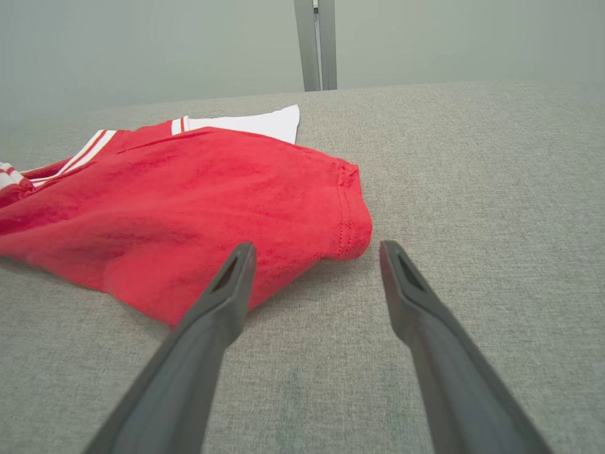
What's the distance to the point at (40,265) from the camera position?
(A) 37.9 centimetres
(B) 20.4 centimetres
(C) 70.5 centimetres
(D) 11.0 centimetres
(B) 20.4 centimetres
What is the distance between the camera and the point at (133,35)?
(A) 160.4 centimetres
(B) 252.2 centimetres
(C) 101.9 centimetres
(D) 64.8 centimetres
(D) 64.8 centimetres
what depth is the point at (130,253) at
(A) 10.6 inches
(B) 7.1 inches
(B) 7.1 inches
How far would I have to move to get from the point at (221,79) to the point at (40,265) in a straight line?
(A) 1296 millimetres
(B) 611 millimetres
(B) 611 millimetres
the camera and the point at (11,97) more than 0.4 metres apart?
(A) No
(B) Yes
(B) Yes
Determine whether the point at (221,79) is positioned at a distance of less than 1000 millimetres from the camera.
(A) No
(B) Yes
(B) Yes
